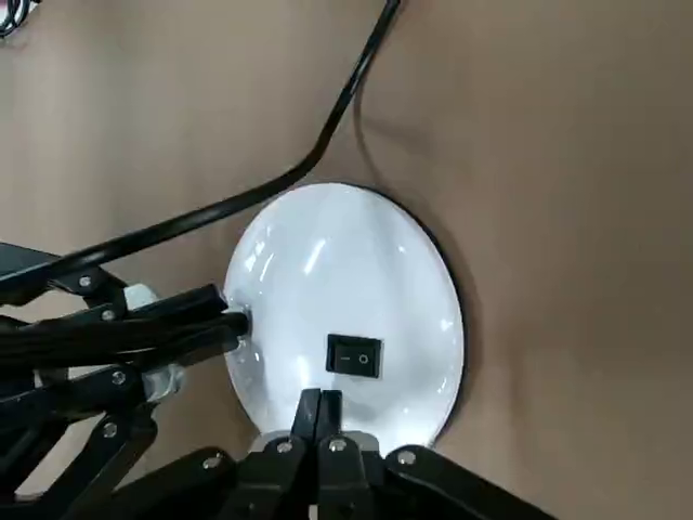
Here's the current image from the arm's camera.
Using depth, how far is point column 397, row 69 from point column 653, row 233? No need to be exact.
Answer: 12 cm
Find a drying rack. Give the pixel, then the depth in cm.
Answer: I don't see the drying rack anywhere in the frame.
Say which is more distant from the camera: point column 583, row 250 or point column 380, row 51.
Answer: point column 380, row 51
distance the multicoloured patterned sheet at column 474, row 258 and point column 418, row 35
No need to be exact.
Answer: I can't tell, because I don't see any multicoloured patterned sheet.
